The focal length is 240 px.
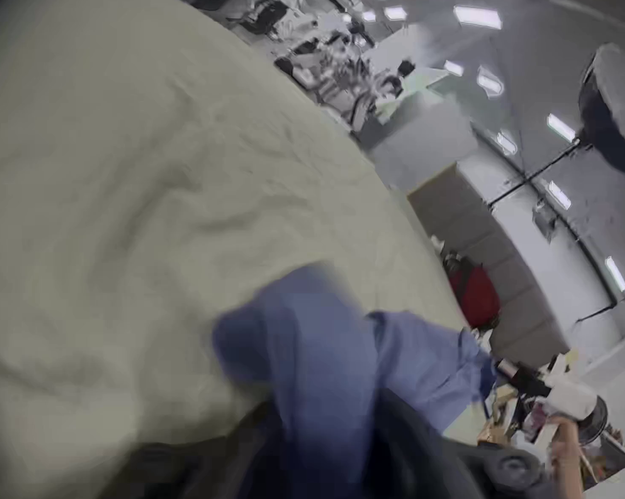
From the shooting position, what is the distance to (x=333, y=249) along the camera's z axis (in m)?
0.21

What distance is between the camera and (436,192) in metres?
1.20

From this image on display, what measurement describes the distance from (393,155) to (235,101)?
11.212ft

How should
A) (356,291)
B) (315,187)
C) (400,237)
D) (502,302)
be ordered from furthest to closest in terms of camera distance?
(502,302) > (400,237) > (315,187) > (356,291)

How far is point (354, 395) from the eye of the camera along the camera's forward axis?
79 millimetres

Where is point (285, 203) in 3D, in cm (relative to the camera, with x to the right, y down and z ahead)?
(-2.1, -3.6, 18.5)

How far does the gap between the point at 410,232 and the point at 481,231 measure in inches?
22.20

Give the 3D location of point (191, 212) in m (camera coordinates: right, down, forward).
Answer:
(-0.059, -0.019, 0.109)

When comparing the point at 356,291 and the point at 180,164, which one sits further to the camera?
the point at 356,291

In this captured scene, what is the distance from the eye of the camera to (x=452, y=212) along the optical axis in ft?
3.60

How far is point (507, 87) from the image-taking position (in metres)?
4.37

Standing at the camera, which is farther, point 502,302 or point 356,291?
point 502,302

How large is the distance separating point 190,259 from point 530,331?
112.3 centimetres

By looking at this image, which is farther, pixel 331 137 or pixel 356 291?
pixel 331 137

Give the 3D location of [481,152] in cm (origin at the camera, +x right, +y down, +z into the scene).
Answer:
(513.7, -314.1, 593.1)

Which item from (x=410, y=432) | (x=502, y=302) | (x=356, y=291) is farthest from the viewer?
(x=502, y=302)

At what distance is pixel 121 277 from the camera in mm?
67

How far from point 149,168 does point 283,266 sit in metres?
0.09

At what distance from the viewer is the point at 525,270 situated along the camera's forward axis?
75.9 cm

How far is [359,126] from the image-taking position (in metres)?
2.93

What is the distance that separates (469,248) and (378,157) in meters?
2.60

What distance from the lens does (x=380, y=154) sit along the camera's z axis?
10.428 feet

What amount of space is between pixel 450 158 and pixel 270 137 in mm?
3835
